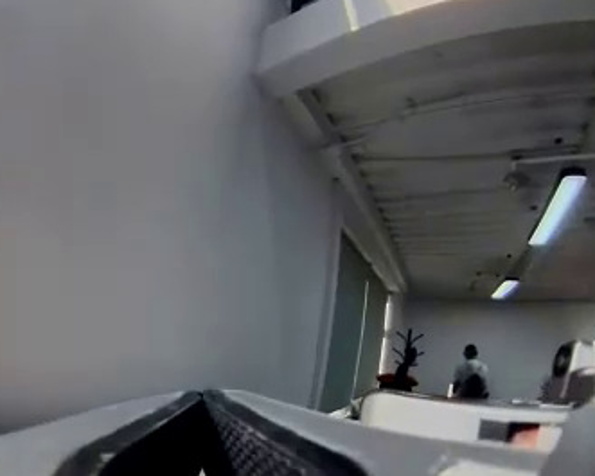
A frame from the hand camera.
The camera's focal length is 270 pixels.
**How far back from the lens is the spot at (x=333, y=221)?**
approximately 2.14 m

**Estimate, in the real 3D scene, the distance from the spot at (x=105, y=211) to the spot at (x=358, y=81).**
approximately 1.65 m

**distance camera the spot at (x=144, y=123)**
approximately 0.74 m

